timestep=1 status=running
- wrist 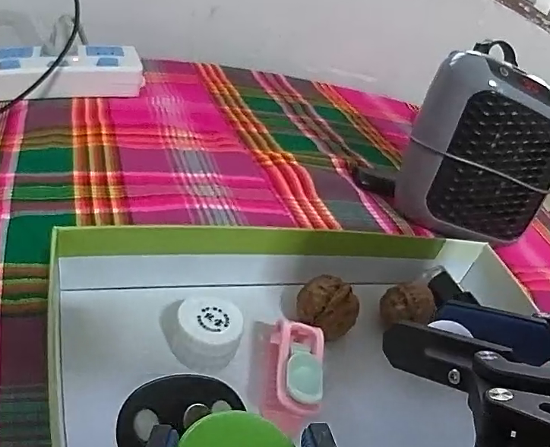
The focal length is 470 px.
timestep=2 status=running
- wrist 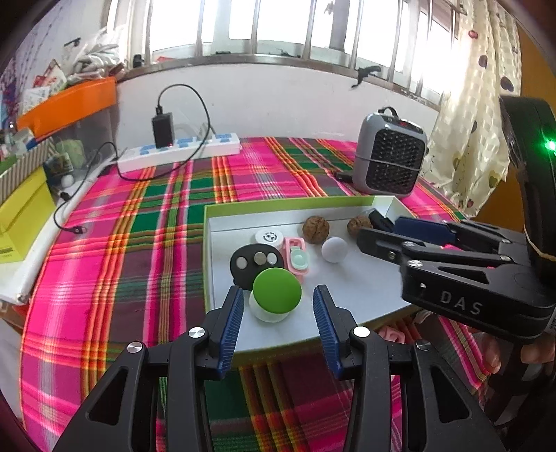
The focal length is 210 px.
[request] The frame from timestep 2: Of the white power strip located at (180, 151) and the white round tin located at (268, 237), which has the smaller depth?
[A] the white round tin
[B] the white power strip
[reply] A
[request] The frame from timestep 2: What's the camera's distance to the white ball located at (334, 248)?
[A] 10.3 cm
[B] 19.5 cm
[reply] B
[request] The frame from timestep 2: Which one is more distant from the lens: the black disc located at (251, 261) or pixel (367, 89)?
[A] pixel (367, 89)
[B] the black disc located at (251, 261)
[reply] A
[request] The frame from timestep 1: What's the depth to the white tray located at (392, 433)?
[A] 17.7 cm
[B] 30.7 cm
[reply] A
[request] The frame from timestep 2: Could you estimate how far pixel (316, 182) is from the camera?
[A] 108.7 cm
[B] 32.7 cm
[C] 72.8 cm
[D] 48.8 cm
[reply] B
